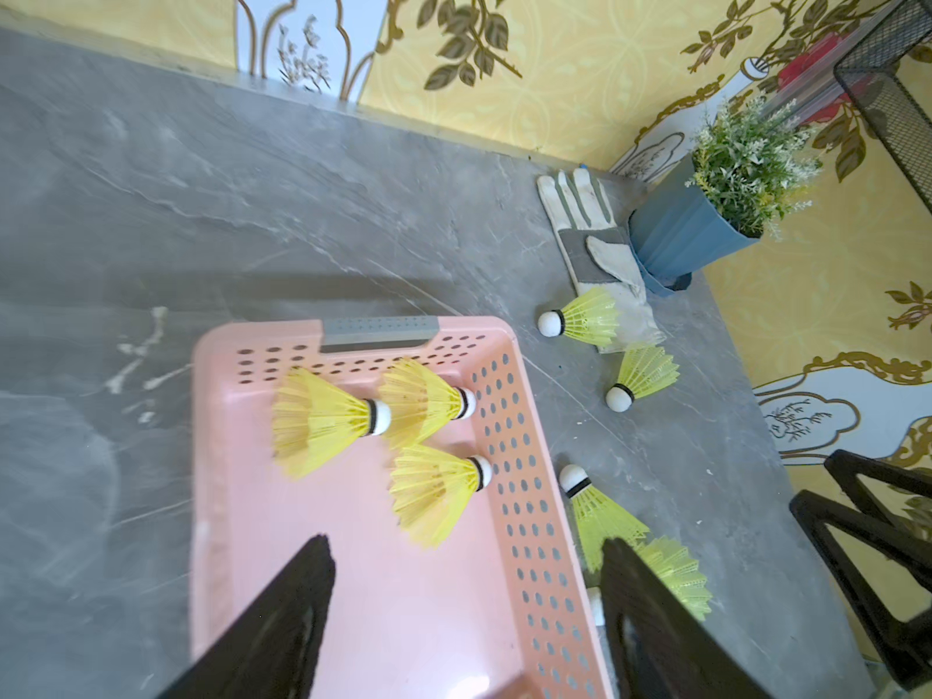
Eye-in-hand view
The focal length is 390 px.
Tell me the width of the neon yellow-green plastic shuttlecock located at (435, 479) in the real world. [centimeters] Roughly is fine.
6
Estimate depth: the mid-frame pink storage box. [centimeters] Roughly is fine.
29
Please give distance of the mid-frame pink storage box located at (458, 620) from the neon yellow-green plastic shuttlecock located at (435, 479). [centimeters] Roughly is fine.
10
